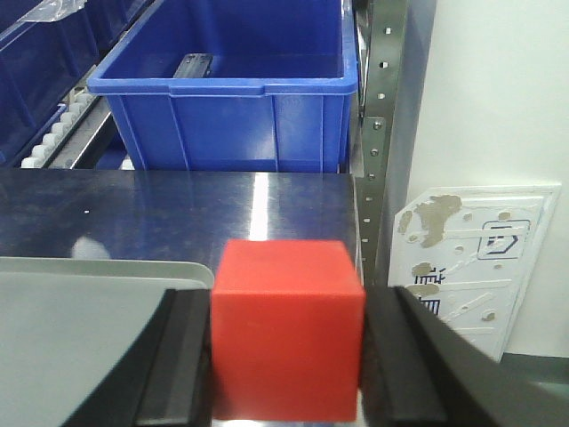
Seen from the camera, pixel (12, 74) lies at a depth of 0.723 meters.
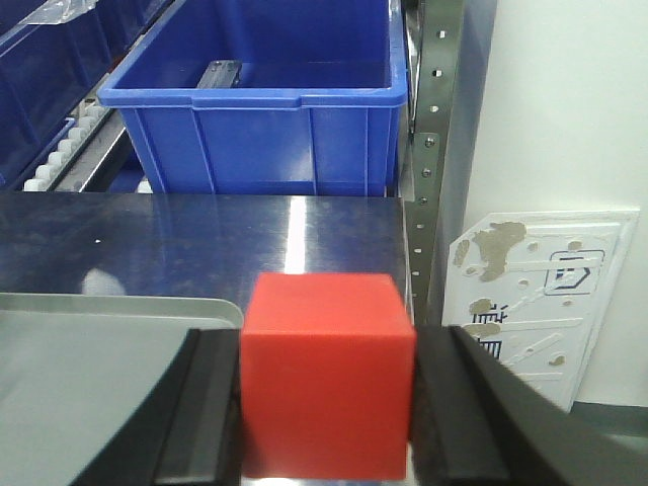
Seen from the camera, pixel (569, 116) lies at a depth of 0.769 meters.
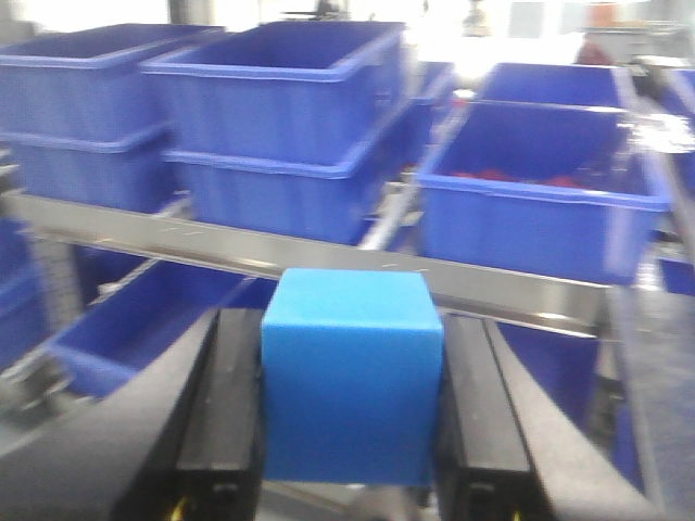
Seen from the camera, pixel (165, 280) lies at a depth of 1.643 meters.
